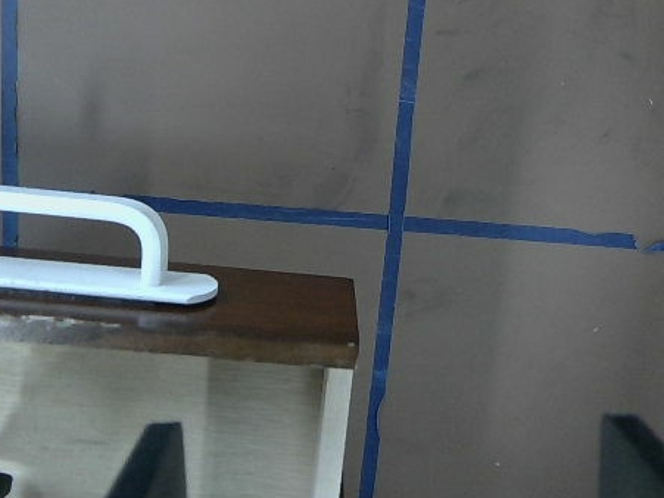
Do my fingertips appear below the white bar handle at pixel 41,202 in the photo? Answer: Yes.
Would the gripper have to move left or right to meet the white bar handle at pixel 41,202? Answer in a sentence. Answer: The lateral correction needed for the white bar handle at pixel 41,202 is to the left.
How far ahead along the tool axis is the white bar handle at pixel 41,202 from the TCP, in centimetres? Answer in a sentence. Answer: The axial distance from the jaws to the white bar handle at pixel 41,202 is 12.2 centimetres.
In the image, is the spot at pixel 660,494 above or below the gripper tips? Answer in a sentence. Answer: The spot at pixel 660,494 appears below the gripper tips in the image.
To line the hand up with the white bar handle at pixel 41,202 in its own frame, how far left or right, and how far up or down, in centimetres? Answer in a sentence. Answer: The sideways and vertical offset from the gripper's axis to the white bar handle at pixel 41,202 is 13.3 centimetres left and 3.9 centimetres up.
